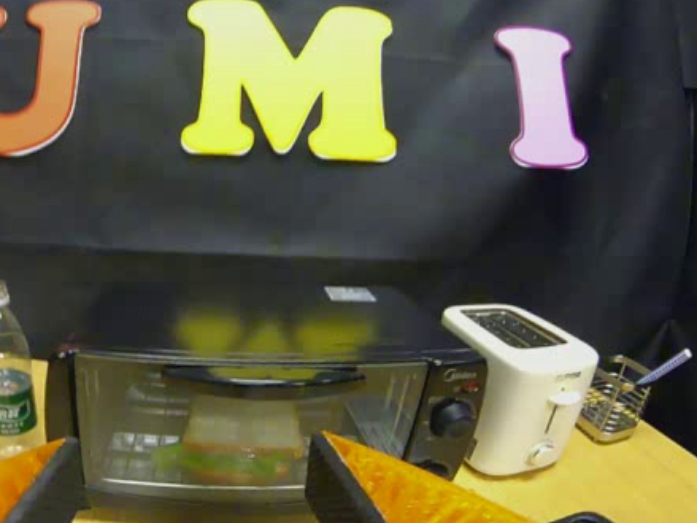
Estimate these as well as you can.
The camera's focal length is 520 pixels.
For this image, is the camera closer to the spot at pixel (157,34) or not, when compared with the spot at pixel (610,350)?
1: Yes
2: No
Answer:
1
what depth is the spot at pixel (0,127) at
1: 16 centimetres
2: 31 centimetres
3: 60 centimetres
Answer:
3
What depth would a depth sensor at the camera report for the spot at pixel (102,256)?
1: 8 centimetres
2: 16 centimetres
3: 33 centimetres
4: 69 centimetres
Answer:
4
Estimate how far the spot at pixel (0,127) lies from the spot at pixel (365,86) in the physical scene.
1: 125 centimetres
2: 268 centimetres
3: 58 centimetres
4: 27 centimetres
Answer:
3
